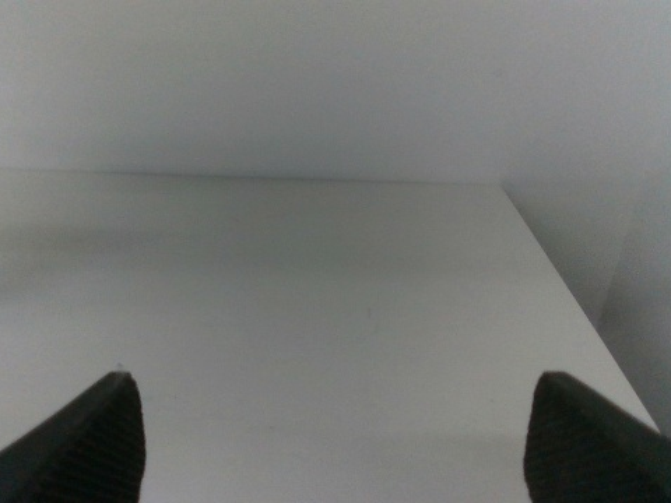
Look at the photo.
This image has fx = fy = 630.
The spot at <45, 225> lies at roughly 52.5 cm from the camera.
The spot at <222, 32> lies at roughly 56.4 cm from the camera.
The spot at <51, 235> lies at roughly 51.0 cm from the camera.
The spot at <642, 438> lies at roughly 9.3 cm from the camera.
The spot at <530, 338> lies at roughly 42.8 cm from the camera.
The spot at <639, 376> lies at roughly 66.9 cm from the camera.
